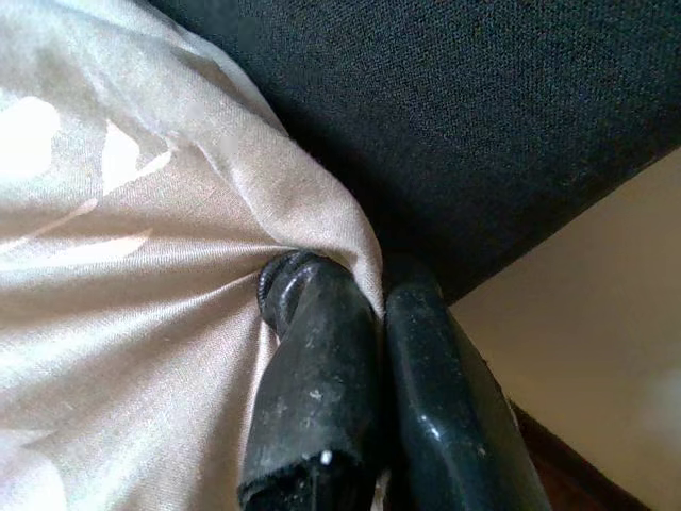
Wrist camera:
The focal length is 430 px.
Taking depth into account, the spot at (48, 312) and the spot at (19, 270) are 1 centimetre apart.
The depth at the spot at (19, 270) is 10 centimetres.
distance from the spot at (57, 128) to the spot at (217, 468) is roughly 8 centimetres
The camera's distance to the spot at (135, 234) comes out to 10 centimetres.
